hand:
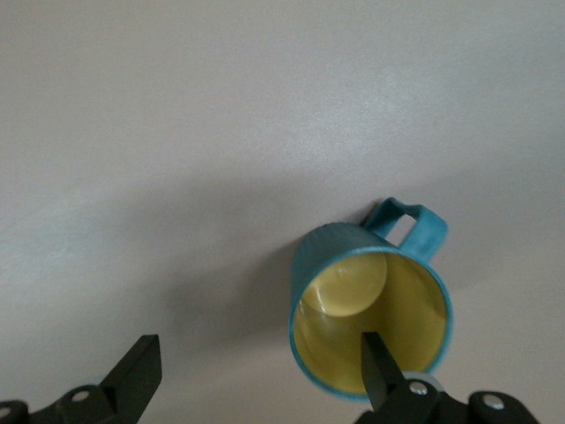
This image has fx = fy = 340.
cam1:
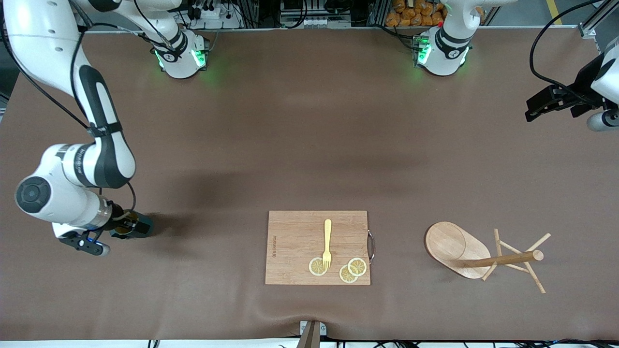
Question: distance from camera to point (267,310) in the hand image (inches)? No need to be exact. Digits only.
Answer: 11

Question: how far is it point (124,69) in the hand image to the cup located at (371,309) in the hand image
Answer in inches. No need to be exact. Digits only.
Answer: 10

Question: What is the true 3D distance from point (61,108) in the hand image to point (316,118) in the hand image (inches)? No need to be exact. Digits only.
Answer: 8

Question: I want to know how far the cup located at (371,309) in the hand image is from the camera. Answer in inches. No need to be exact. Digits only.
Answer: 10

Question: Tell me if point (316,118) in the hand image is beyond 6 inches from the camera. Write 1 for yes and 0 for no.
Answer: 1

